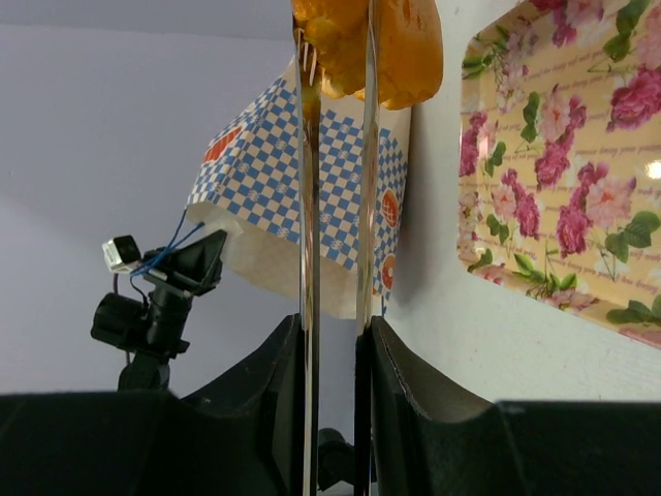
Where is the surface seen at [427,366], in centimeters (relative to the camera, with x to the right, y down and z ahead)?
(2.0, 2.6, 9.4)

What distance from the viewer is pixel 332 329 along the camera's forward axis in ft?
3.034

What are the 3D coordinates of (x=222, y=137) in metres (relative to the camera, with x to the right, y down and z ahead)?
(-0.138, -0.138, 0.481)

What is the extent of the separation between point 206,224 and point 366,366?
0.489 m

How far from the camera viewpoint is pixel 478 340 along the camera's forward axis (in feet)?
1.320

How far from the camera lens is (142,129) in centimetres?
82.1

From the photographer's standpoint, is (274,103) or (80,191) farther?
(80,191)

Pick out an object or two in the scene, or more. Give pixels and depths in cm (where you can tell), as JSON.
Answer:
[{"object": "floral tray", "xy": [558, 155], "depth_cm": 27.7}, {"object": "bag", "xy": [270, 186], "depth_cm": 44.8}, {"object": "loaf", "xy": [399, 41]}]

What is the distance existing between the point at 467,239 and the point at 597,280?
0.154 meters

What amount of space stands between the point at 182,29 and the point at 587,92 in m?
0.796

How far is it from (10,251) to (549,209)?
0.925 meters

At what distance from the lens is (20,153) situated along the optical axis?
30.51 inches

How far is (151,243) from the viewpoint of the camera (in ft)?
2.736

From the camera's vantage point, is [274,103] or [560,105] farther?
[274,103]

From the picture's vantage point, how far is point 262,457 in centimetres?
6.2

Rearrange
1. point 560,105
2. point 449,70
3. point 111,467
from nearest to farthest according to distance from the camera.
point 111,467
point 560,105
point 449,70

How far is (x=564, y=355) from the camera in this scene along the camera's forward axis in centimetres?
28.7

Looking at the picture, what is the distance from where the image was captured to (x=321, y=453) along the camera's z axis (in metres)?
0.600
